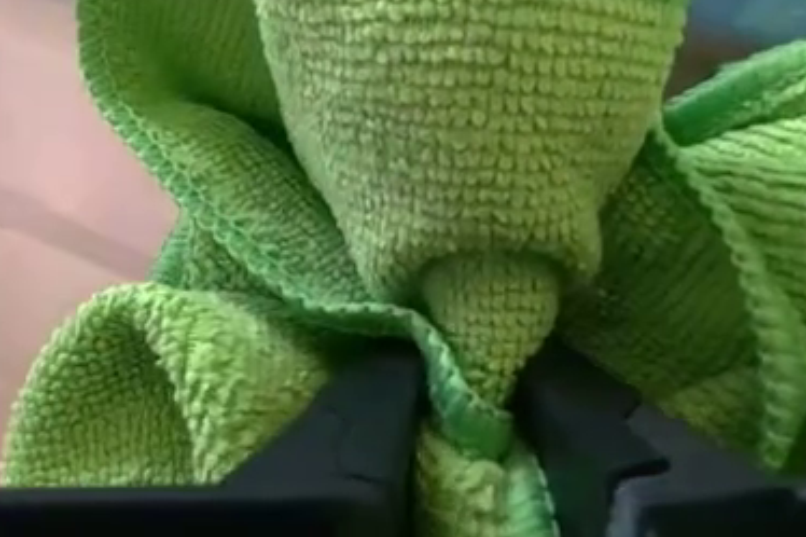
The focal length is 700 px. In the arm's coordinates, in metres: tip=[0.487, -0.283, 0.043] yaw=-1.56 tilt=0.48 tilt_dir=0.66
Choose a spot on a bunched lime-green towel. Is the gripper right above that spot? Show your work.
Bunched lime-green towel: at (475, 156)
Spot straight below the gripper: (464, 341)
Offset right in the picture ≈ 0.007 m
Offset up in the picture ≈ 0.026 m
Picture right, in the arm's axes = (cos(yaw), sin(yaw)) = (cos(-1.56), sin(-1.56)) = (0.011, -1.000)
Picture up, in the arm's axes = (-sin(yaw), cos(yaw)) = (1.000, 0.011)
Move = offset right * picture right + offset up * picture up = 0.007 * (0.011, -1.000) + 0.026 * (1.000, 0.011) = (0.026, -0.007) m
New position = tip + move = (0.487, -0.283) + (0.026, -0.007) = (0.513, -0.290) m
Distance to move = sqrt(0.026^2 + (-0.007)^2) = 0.027 m
Lined up (within 0.02 m)? 0.027 >= 0.02, so no
